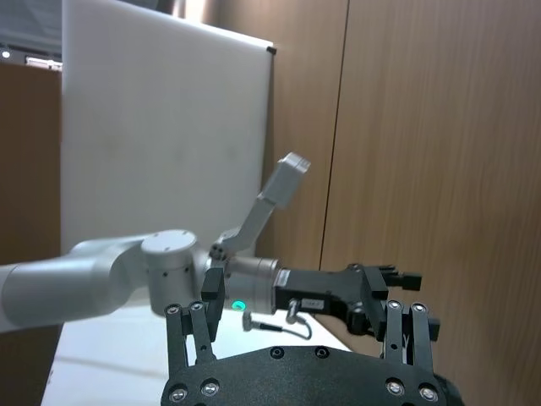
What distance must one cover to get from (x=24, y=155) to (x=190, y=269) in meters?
0.68

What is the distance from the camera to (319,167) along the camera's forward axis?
76.4 centimetres

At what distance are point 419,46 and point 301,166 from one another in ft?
1.20

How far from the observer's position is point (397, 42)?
0.55 metres

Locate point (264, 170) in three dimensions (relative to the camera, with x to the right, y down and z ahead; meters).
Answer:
(-0.024, -0.101, 1.034)

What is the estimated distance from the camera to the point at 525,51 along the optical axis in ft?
1.23

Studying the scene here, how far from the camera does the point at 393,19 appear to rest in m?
0.56

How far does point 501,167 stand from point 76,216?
0.89 m

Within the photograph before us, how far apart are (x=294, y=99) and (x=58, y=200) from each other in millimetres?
647

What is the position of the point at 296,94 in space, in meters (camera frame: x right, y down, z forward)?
(0.063, -0.282, 0.862)

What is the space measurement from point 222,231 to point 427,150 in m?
0.67

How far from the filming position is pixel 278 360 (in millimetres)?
111

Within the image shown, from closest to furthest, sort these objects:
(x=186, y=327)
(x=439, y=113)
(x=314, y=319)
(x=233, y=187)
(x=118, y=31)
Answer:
(x=186, y=327)
(x=439, y=113)
(x=314, y=319)
(x=118, y=31)
(x=233, y=187)

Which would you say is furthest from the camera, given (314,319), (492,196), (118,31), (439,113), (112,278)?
(118,31)

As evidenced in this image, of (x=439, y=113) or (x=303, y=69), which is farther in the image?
(x=303, y=69)

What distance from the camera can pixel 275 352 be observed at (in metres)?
0.12

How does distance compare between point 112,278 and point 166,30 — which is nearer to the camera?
point 112,278

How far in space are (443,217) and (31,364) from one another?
1.01 metres

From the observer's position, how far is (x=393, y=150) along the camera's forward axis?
55.7 cm

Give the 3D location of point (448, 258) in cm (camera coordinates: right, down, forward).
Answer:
(24.6, 7.7, 46.0)

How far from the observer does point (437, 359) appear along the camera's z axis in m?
0.47

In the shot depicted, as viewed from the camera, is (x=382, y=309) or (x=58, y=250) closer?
(x=382, y=309)

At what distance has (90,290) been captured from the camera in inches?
13.25
